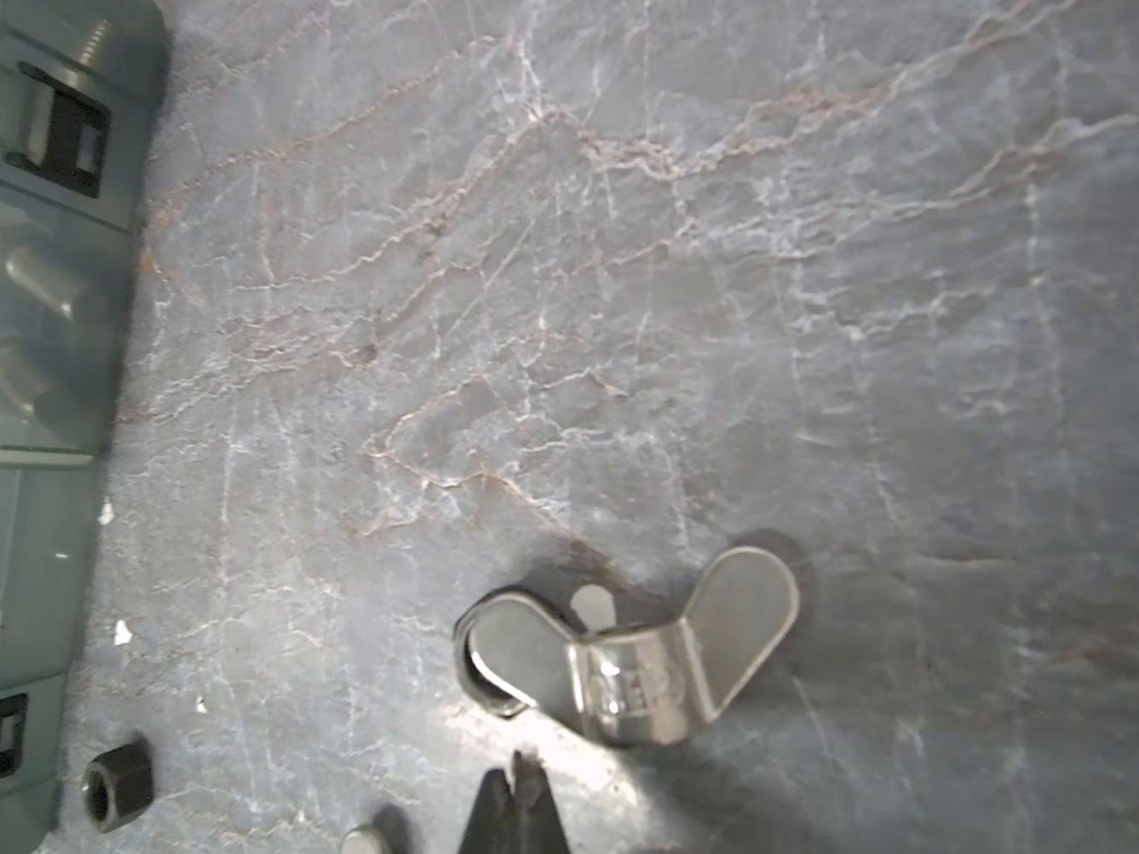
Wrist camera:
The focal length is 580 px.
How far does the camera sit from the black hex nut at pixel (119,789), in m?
0.18 meters.

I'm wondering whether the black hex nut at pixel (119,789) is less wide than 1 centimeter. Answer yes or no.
No.

